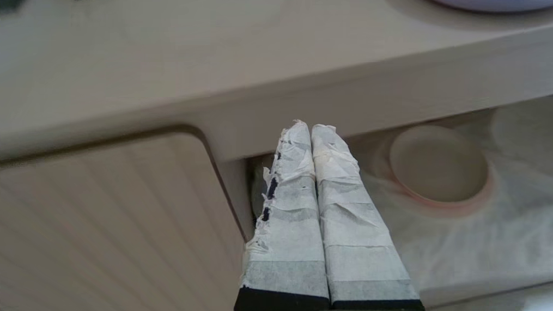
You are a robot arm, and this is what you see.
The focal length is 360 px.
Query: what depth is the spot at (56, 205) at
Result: ~15.7 in
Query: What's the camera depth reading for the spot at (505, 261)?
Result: ~28.0 in
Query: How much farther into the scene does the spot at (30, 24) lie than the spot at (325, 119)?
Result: ~4.0 in
